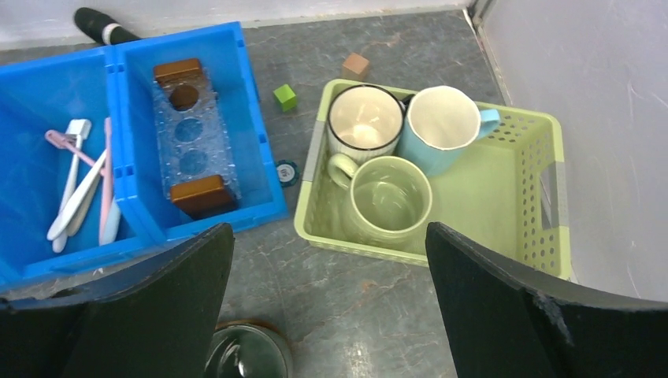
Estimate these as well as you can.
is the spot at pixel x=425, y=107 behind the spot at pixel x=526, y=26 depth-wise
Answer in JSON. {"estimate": false}
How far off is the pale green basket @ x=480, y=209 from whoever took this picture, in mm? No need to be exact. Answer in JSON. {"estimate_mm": 459}
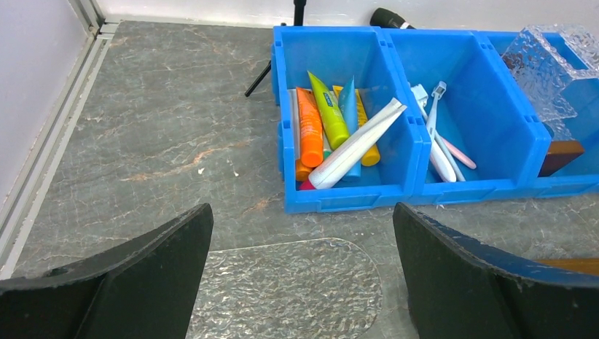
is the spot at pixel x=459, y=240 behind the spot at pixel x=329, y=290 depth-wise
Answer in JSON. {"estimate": false}
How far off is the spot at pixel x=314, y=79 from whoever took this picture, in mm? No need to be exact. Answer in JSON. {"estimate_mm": 468}
